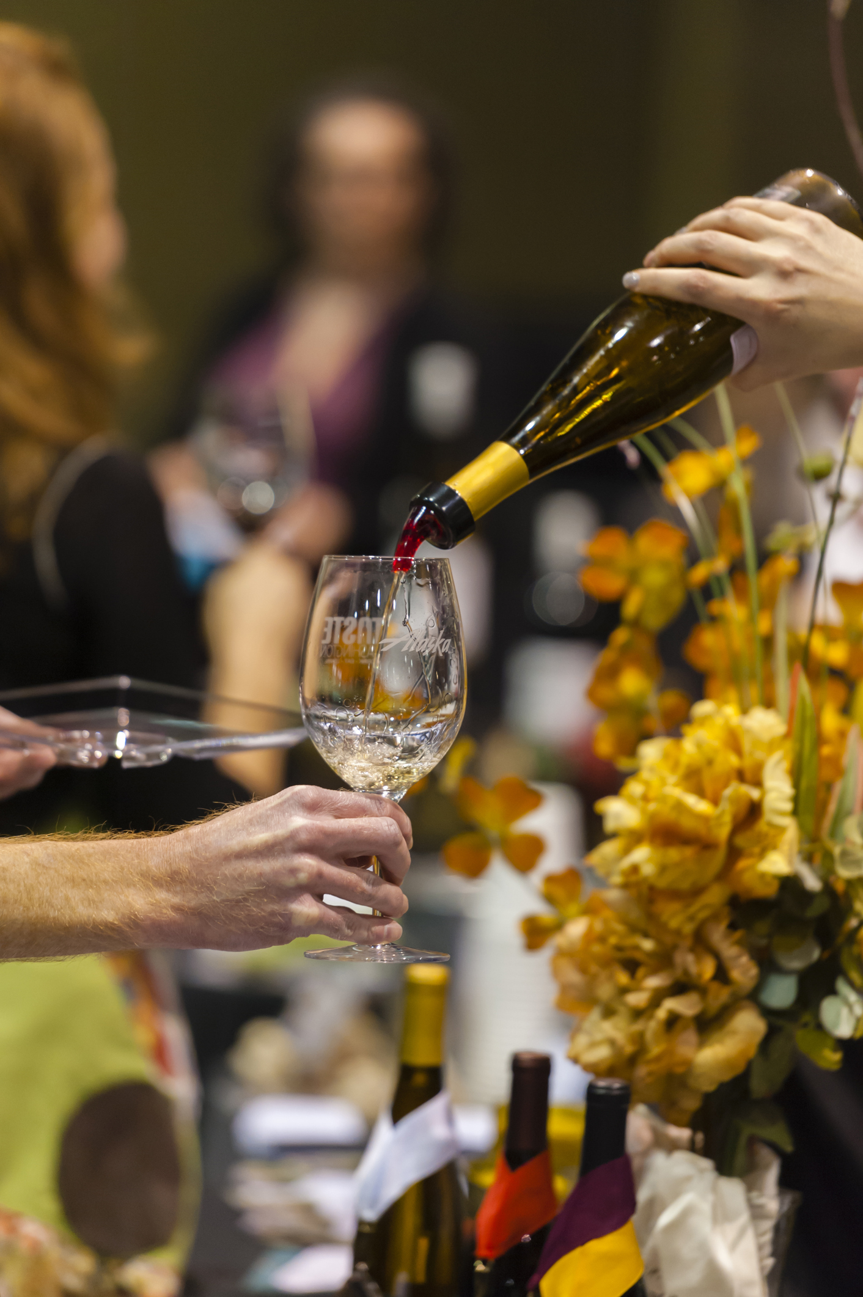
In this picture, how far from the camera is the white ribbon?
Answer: around 107 centimeters
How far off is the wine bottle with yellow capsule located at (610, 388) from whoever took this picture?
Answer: around 98 centimeters
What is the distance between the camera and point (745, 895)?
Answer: around 97 centimeters
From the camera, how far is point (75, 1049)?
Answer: around 122 centimeters
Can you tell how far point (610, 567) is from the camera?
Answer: around 109 centimeters
